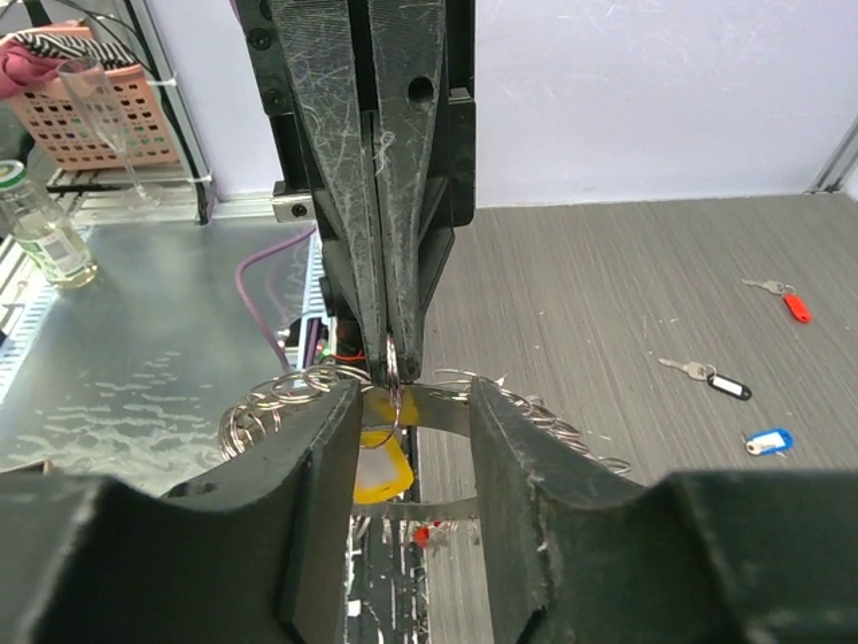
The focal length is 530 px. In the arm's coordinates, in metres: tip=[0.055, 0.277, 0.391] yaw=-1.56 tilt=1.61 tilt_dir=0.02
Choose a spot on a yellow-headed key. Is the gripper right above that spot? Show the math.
Yellow-headed key: pixel (380, 463)
Going straight down, the gripper lands at: (413, 391)
Gap right in the picture ≈ -0.010 m
Gap up in the picture ≈ -0.011 m
Picture right, in the arm's axes = (cos(yaw), sin(yaw)) = (cos(-1.56), sin(-1.56)) = (0.011, -1.000)
Picture up, in the arm's axes = (-sin(yaw), cos(yaw)) = (1.000, 0.011)
Move = gap right * picture right + gap up * picture up = -0.010 * (0.011, -1.000) + (-0.011) * (1.000, 0.011) = (-0.011, 0.010) m
New position = tip + move = (0.055, 0.277) + (-0.011, 0.010) = (0.044, 0.287) m
Length of the move = sqrt((-0.011)^2 + 0.010^2) = 0.015 m
Lined up (within 0.02 m)? 0.015 < 0.02, so yes
